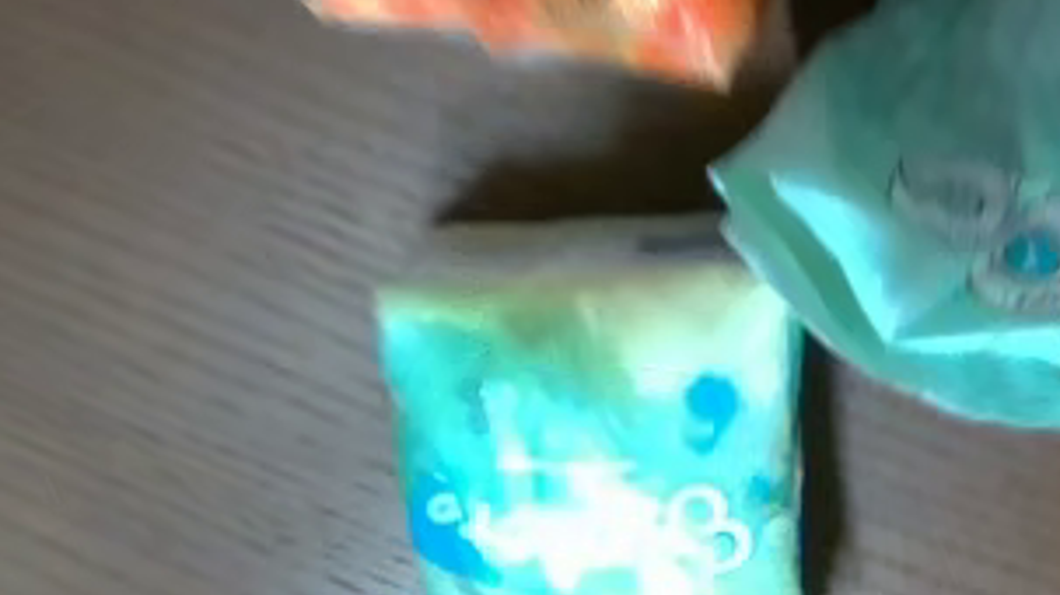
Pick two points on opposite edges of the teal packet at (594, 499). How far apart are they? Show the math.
Actual size ≈ 4.8 cm
Endpoints: (408, 504), (796, 495)
Apparent size = √((796 - 408)² + (504 - 495)²) = 388 px
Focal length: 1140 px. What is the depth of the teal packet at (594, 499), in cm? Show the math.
Distance = focal length × actual size / apparent size = 1140 × 4.8 / 388 = 14.1 cm
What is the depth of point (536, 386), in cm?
13.4
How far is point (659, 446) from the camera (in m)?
0.133
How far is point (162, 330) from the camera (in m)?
0.178
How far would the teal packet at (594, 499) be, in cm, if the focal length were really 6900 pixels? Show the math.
Distance = focal length × actual size / apparent size = 6900 × 4.8 / 388 = 85.4 cm
